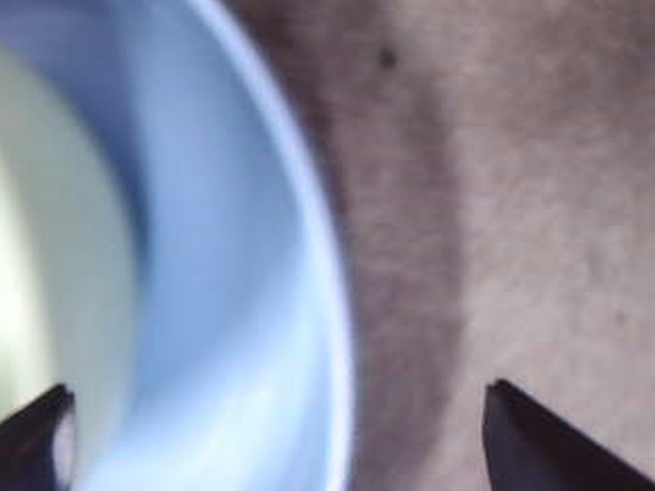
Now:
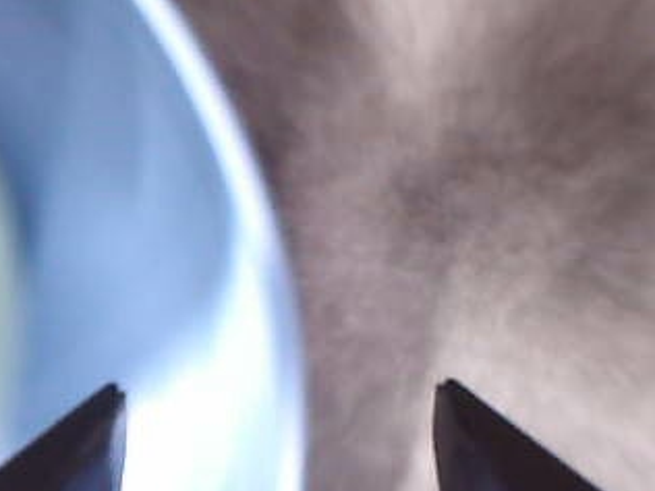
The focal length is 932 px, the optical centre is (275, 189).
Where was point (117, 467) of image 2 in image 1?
on the gripper
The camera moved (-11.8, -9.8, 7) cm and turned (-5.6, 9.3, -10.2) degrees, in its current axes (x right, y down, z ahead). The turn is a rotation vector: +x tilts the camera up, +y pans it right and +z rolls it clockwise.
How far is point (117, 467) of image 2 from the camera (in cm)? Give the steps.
Same point in image 1: it moves with the camera, so can't triangulate
Estimated depth ≈ 11.6 cm
